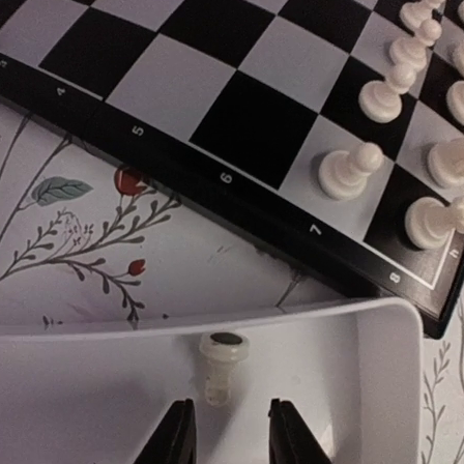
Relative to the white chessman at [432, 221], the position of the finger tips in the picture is lower.
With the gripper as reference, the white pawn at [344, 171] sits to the right.
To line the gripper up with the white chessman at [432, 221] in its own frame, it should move 0.06 m right and 0.05 m up.
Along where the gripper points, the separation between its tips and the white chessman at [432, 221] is 0.03 m.
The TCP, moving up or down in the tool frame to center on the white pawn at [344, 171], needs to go 0.06 m up.
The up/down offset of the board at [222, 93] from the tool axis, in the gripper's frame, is 0.08 m up.
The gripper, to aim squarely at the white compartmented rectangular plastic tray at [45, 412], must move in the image down.
